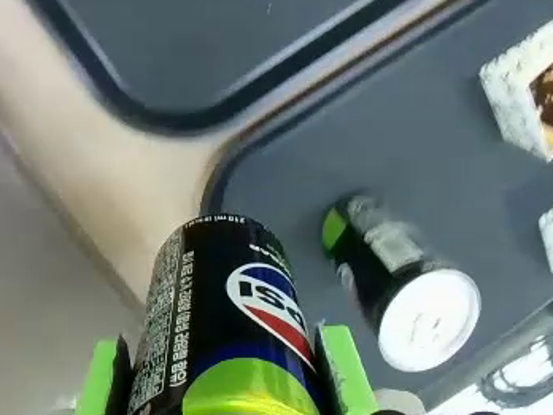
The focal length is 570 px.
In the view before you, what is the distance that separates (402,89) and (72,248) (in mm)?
228

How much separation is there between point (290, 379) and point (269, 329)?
0.052ft

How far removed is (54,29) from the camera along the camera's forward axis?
0.945 feet

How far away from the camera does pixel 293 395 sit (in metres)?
0.111

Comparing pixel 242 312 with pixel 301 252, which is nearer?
pixel 242 312

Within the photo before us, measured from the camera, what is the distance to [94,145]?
1.058ft

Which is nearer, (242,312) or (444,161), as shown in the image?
(242,312)

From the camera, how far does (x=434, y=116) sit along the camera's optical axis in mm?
358

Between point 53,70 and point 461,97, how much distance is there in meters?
0.253

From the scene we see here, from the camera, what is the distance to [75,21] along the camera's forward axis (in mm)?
293

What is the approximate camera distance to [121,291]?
35.6 centimetres

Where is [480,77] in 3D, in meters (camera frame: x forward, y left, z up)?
(0.353, -0.134, 0.084)

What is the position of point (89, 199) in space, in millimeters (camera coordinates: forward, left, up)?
(333, 112, 5)

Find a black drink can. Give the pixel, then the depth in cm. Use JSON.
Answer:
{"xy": [224, 350], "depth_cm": 11.8}

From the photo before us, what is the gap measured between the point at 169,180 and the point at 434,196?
176 millimetres

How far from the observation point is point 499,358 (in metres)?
0.442

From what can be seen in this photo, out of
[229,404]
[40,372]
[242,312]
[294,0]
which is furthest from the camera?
[40,372]

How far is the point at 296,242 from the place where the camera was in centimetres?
36.8
